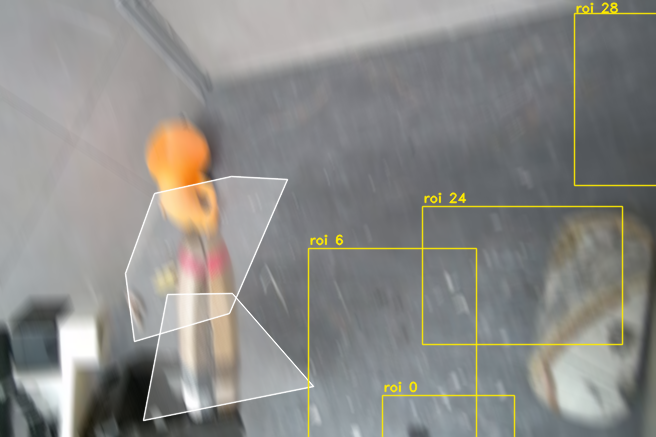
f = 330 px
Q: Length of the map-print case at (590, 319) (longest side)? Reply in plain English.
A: Probably 15.9 cm.
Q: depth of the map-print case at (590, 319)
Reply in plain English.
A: That's 25.6 cm.
